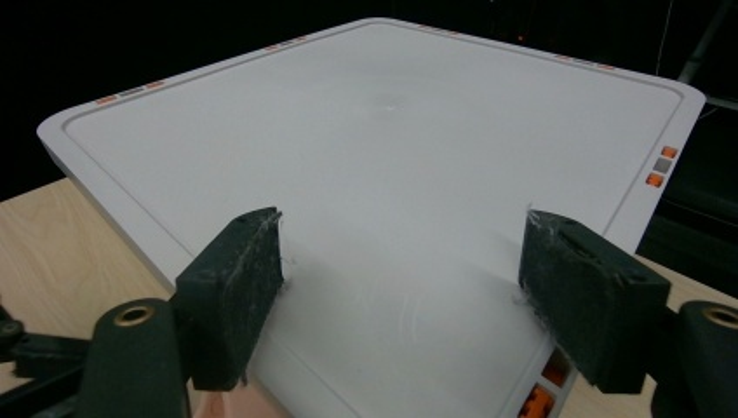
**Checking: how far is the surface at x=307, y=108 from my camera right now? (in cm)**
Roughly 19.7 cm

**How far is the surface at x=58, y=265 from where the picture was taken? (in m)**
Roughly 0.337 m

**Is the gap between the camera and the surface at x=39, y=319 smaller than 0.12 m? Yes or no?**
No

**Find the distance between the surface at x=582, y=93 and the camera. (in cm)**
Roughly 21.4 cm

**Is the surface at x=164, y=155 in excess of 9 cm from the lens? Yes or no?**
Yes

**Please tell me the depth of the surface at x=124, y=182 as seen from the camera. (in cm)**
Roughly 14.7 cm

